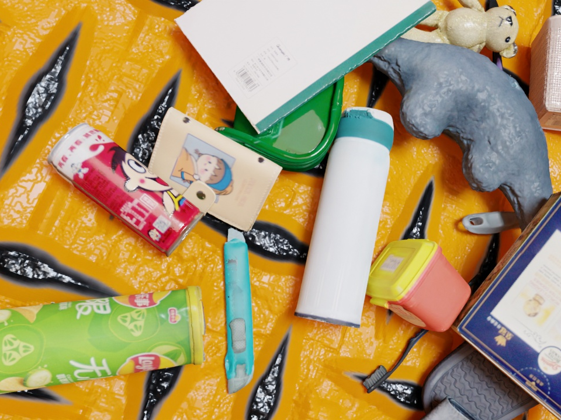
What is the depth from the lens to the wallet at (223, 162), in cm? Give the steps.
Edges: (156, 141), (266, 200)
True size across the line of sight ≈ 11.9 cm
Size in the image = √((266 - 156)² + (200 - 141)²) = 125 px
Focal length ≈ 540 px
Depth = focal length · true size / size in the image = 540 · 11.9 / 125 = 51.4 cm
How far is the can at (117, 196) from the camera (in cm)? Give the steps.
Edges: (60, 138), (185, 235)
True size across the line of sight ≈ 14.5 cm
Size in the image = √((185 - 60)² + (235 - 138)²) = 158 px
Depth = focal length · true size / size in the image = 540 · 14.5 / 158 = 49.6 cm
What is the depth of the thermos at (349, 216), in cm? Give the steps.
Edges: (369, 107), (326, 322)
True size across the line of sight ≈ 22.5 cm
Size in the image = √((369 - 326)² + (322 - 107)²) = 219 px
Depth = focal length · true size / size in the image = 540 · 22.5 / 219 = 55.5 cm
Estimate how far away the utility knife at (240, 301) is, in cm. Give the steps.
Edges: (237, 230), (239, 389)
True size across the line of sight ≈ 15.7 cm
Size in the image = √((239 - 237)² + (389 - 230)²) = 159 px
Depth = focal length · true size / size in the image = 540 · 15.7 / 159 = 53.3 cm
